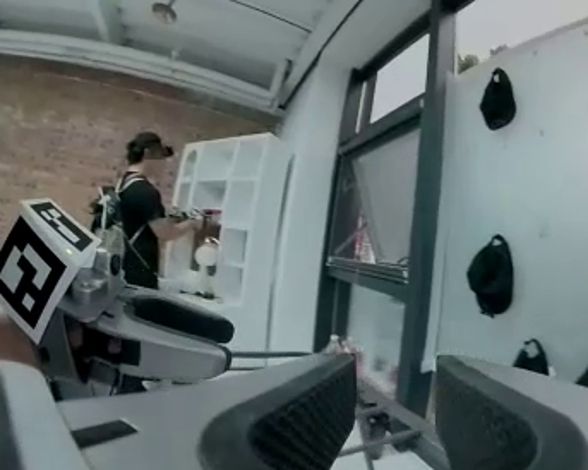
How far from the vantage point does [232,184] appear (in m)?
1.990

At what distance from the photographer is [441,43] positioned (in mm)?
921

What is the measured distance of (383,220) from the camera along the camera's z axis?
1.444 metres

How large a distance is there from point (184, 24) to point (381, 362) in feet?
10.531

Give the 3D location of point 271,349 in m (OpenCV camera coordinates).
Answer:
(-0.187, 0.797, 1.845)

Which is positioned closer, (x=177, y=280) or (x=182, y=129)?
(x=177, y=280)

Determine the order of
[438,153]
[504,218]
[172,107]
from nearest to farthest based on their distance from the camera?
[504,218] → [438,153] → [172,107]

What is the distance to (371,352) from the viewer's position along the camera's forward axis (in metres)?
1.507

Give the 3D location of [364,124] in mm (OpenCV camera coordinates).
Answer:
(489, -842, 1843)

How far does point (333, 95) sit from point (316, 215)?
937mm

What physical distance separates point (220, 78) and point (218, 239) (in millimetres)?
1518

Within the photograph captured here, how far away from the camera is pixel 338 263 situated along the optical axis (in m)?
1.619

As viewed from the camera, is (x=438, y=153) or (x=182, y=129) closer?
(x=438, y=153)

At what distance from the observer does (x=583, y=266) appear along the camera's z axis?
0.383 meters

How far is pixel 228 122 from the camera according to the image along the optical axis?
111.39 inches

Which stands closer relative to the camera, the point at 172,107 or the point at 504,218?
the point at 504,218

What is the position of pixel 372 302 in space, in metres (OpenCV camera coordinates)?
(0.469, 0.427, 1.549)

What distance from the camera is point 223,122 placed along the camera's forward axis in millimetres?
2811

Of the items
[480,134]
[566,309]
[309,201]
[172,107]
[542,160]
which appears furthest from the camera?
[172,107]

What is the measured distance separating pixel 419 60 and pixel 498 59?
2.234 feet

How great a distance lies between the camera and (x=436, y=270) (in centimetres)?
88.0

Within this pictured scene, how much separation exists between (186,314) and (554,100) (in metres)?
1.017

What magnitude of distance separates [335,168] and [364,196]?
320 millimetres
